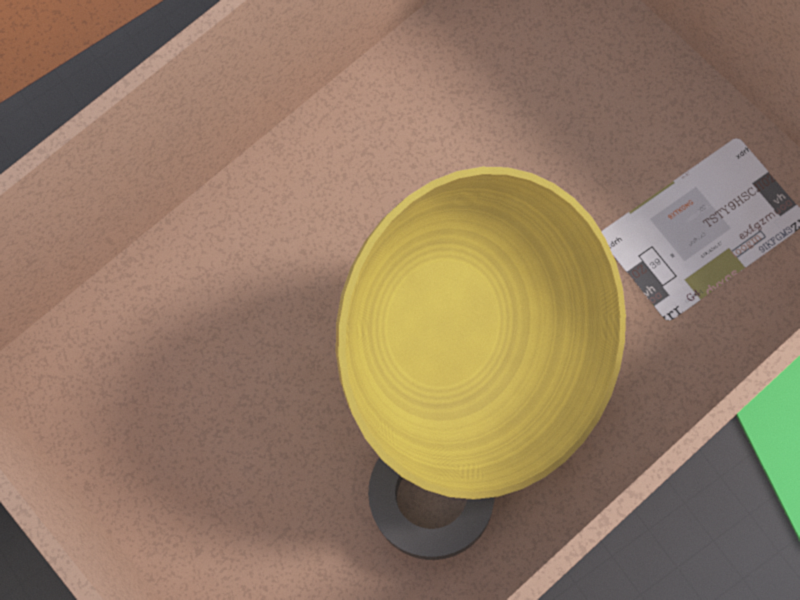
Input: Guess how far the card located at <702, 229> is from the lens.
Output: 0.605 meters or so.
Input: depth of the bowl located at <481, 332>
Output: Estimated at 0.573 meters.
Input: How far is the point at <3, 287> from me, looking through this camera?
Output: Estimated at 0.559 meters.
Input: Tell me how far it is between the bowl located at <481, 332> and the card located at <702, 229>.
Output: It comes to 0.122 meters.
